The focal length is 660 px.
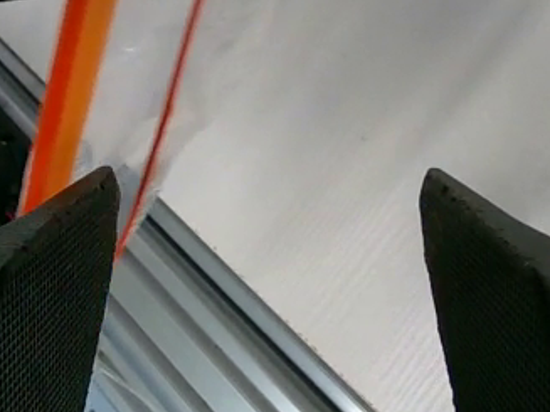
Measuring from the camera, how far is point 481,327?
0.365 ft

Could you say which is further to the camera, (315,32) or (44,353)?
(315,32)

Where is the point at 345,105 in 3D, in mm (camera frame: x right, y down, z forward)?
(36, -52, 338)

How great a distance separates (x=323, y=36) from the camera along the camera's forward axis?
1.129 ft

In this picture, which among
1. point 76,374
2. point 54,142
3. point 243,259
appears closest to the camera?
point 76,374

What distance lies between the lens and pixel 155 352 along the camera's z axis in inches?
15.51

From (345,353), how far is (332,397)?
0.024 meters

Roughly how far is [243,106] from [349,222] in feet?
0.295

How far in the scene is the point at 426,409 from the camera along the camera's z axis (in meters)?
0.319

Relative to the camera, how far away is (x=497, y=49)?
11.89 inches

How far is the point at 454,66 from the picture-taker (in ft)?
1.022

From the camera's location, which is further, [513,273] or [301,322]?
[301,322]

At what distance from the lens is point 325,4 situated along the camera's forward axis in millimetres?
344

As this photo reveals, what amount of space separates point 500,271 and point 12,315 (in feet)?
0.240

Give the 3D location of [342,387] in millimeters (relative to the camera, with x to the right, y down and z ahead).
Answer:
(34, 91, 339)

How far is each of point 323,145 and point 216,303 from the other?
0.355 feet

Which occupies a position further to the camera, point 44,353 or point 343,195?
point 343,195

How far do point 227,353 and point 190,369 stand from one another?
27mm

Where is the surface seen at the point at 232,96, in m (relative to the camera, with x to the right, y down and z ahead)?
(-0.024, -0.062, 0.371)

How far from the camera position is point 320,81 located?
0.345 metres

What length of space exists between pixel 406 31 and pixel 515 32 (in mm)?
52

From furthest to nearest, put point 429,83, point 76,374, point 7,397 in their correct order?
point 429,83 → point 76,374 → point 7,397

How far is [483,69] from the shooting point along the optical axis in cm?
30.5
